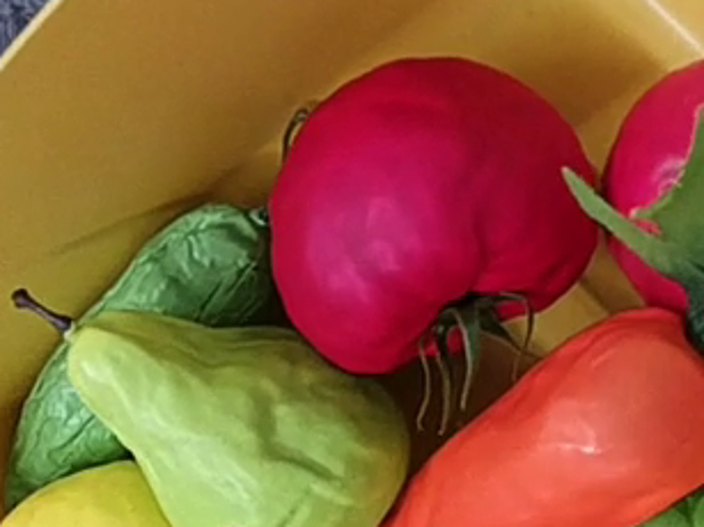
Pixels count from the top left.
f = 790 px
> In a coordinate system for this image where y increases upward, would the red pepper located at 627,418 get a higher y value than the red fruit located at 425,211?
No
> Suppose the red fruit located at 425,211 gets packed so it sits right over the red pepper located at 627,418. In the photo, does the red fruit located at 425,211 move right or left?
Right
> A scan reads the image's pixels row by row starting from the bottom. Which does it reach first, the red fruit located at 425,211 or the red pepper located at 627,418?
The red pepper
> If you walked around to the far side and faced the camera, would the red pepper located at 627,418 be on your left or right relative to the red fruit located at 425,211?
Left
